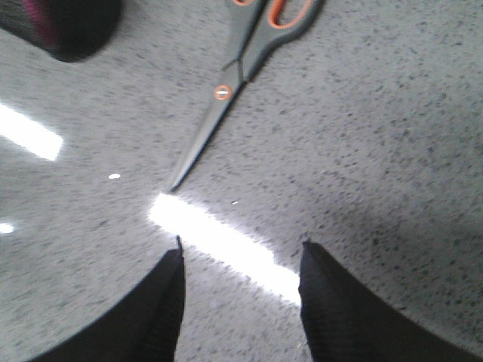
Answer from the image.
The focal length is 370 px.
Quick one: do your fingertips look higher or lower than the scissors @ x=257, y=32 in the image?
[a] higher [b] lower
[b] lower
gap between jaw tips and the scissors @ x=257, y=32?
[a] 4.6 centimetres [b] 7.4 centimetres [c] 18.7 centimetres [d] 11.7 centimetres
[c] 18.7 centimetres
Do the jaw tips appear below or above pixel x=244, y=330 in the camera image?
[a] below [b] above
[b] above
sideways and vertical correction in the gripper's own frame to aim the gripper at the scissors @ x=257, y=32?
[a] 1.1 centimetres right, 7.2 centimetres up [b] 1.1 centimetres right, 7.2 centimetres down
[a] 1.1 centimetres right, 7.2 centimetres up
